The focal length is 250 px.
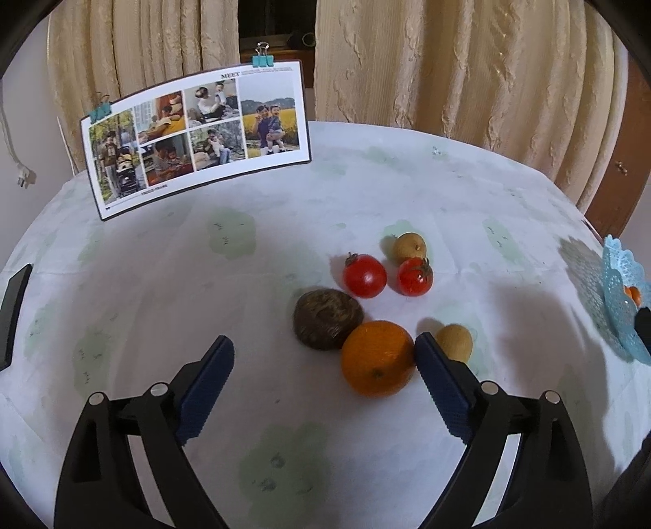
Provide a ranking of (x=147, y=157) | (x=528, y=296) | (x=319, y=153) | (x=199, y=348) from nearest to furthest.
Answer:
(x=199, y=348) < (x=528, y=296) < (x=147, y=157) < (x=319, y=153)

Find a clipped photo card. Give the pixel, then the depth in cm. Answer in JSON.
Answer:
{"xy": [195, 134], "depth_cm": 23.4}

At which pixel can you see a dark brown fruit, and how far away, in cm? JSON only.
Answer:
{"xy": [327, 319], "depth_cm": 13.4}

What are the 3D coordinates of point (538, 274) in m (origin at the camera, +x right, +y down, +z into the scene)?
(0.223, 0.006, 0.188)

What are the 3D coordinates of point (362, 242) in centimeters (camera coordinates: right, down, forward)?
(3.2, -2.2, 20.5)

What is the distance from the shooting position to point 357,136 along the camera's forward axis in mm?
354

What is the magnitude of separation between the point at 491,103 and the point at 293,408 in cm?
77.1

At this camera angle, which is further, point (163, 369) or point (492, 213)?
point (492, 213)

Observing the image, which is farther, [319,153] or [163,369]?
[319,153]

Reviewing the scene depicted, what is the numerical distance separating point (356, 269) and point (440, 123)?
576 millimetres

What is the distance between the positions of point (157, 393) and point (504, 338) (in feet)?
0.678

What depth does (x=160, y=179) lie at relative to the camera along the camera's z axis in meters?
0.240

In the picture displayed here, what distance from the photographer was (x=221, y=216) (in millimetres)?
225

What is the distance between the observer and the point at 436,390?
8.4 centimetres

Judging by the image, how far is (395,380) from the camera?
106mm

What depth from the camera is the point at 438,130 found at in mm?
520

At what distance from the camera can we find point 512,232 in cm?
23.2

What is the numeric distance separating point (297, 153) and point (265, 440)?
0.993ft

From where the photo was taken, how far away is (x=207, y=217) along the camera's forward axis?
8.84 inches
